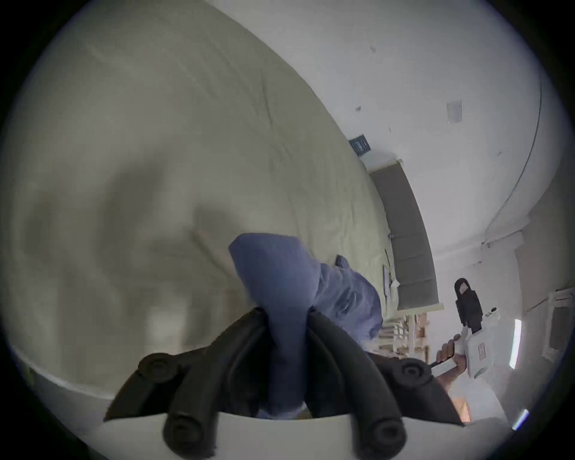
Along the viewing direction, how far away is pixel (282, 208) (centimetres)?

23.8 cm

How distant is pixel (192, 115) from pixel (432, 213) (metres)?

2.070 m

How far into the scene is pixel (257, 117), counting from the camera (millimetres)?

238 mm

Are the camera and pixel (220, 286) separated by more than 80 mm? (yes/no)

yes

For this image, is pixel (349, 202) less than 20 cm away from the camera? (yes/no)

no

